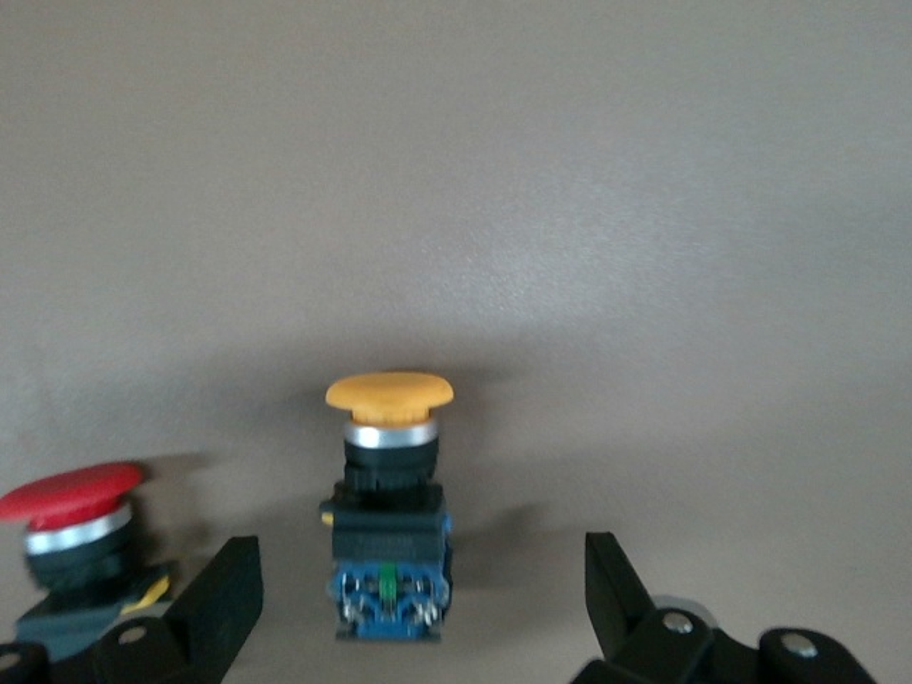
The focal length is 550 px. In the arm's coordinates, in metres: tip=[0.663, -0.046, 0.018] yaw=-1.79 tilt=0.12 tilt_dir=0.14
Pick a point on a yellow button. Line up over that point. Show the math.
Yellow button: pixel (381, 399)
Spot straight below the gripper: (424, 540)
Error right in the image ~ -0.013 m
Error up in the image ~ 0.042 m
Image right, in the arm's axes = (cos(yaw), sin(yaw)) = (cos(-1.79), sin(-1.79)) = (-0.217, -0.976)
Image up, in the arm's axes = (-sin(yaw), cos(yaw)) = (0.976, -0.217)
Move = error right * image right + error up * image up = -0.013 * (-0.217, -0.976) + 0.042 * (0.976, -0.217) = (0.044, 0.004) m
New position = tip + move = (0.663, -0.046) + (0.044, 0.004) = (0.707, -0.042) m
Distance to move = sqrt(0.044**2 + 0.004**2) = 0.044 m
Lined up before the move (within 0.02 m)? 0.044 >= 0.02, so no
